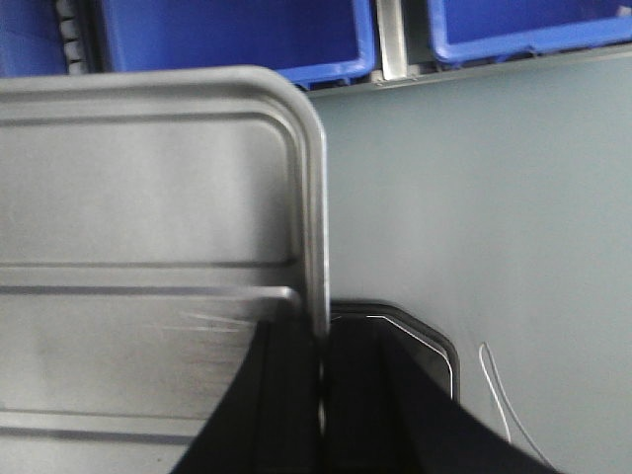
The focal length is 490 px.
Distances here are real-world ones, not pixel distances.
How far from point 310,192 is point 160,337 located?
0.183 feet

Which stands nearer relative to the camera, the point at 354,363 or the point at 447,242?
the point at 354,363

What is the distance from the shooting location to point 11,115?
12.4 centimetres

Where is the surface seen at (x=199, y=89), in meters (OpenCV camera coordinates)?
(-0.028, -0.032, 0.117)

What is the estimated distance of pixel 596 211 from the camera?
0.922m

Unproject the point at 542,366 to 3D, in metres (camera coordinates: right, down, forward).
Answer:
(0.424, 0.273, 0.922)

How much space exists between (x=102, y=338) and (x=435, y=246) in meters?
0.856

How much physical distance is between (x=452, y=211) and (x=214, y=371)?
2.774ft

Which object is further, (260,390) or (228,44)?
(228,44)

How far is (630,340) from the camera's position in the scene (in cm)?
93.3

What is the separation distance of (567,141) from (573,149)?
19 millimetres

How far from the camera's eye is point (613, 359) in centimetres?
93.7

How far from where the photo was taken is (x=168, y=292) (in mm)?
128

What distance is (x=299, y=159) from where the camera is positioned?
12.0 cm

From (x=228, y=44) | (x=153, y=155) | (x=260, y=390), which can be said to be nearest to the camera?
(x=260, y=390)

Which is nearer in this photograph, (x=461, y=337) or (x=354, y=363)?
(x=354, y=363)

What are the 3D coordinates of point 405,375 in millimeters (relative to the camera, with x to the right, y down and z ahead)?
(16, 28, 88)

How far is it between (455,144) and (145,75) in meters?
0.864

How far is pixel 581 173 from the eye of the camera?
91.2 centimetres

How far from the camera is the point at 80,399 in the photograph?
136 millimetres

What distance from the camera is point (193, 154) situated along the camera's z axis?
0.122 metres

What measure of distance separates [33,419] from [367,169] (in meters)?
0.863

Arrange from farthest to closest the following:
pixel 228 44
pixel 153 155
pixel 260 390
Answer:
1. pixel 228 44
2. pixel 153 155
3. pixel 260 390
